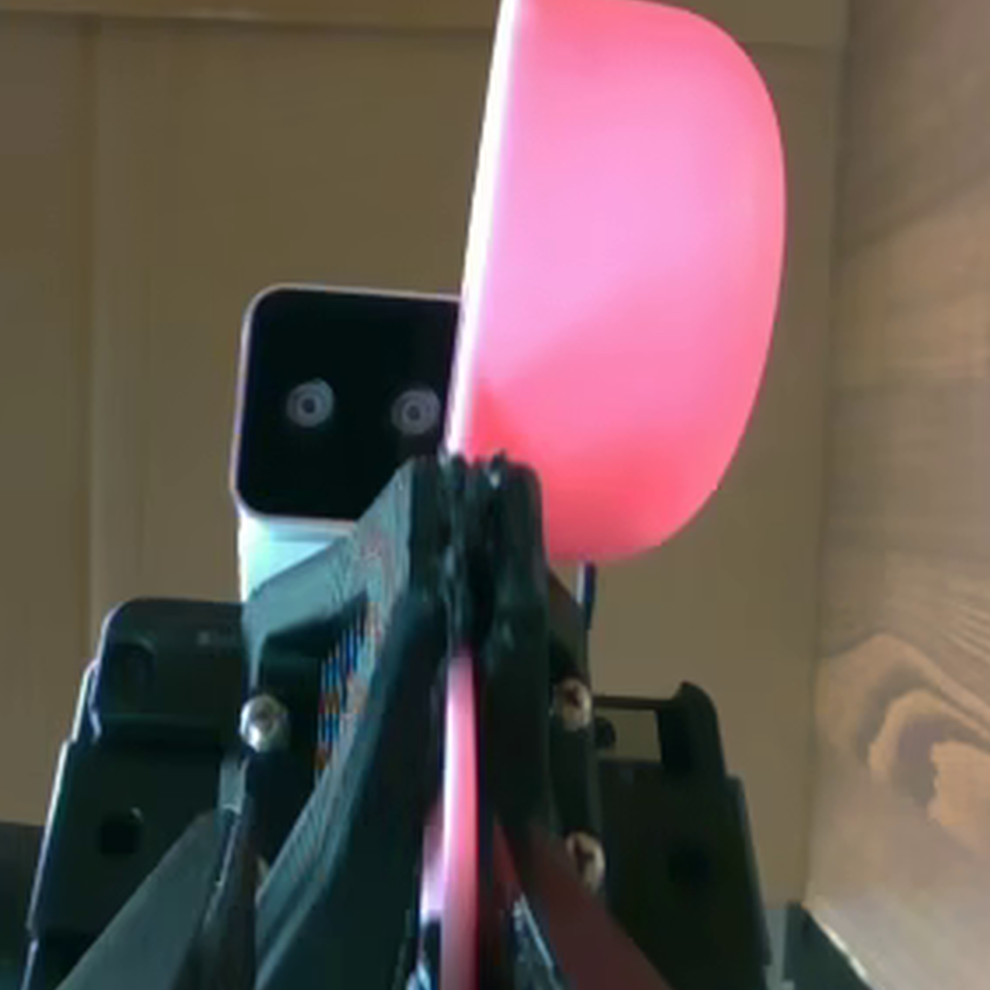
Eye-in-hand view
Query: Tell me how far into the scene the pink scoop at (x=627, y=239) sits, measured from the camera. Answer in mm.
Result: 112 mm
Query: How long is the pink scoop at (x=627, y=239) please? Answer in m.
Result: 0.061 m
